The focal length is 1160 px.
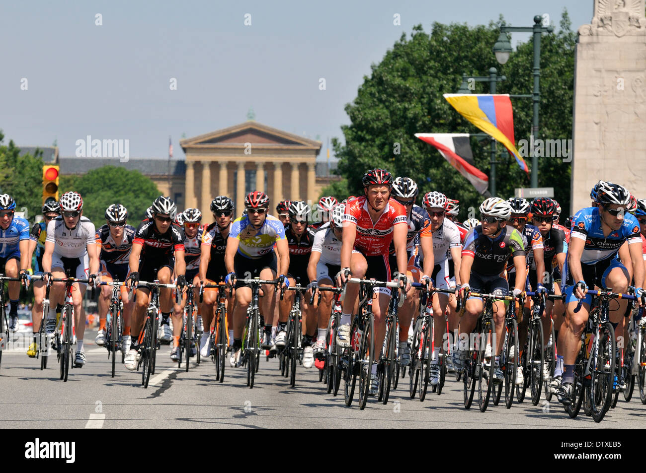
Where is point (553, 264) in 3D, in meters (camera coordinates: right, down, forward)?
(2.71, 0.33, 13.64)

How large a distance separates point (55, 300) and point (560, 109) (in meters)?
33.9

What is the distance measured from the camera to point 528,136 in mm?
43438

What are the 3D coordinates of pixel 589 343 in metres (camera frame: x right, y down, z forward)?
(2.37, 0.95, 10.30)

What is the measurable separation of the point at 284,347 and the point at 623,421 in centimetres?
492

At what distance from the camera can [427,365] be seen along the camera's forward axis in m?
12.0

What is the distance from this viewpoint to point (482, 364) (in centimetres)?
1102

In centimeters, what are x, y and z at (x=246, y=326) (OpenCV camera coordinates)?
(-87, 103, 1313)

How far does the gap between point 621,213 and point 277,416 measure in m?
3.58

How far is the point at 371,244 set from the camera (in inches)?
440

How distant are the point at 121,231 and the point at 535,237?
224 inches

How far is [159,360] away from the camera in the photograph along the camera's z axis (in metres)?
20.5

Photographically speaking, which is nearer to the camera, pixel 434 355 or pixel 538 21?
pixel 434 355

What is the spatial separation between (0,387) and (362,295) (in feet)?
14.6

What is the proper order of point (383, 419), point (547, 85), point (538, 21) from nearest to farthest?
1. point (383, 419)
2. point (538, 21)
3. point (547, 85)

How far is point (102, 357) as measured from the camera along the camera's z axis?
21.1m

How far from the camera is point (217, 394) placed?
40.0 feet

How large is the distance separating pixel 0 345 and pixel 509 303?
6357 mm

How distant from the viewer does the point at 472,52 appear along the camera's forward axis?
2060 inches

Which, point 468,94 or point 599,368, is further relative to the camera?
point 468,94

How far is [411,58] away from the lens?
188ft

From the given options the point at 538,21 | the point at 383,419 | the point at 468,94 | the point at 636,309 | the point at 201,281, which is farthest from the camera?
the point at 468,94

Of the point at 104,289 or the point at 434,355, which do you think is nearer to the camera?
the point at 434,355
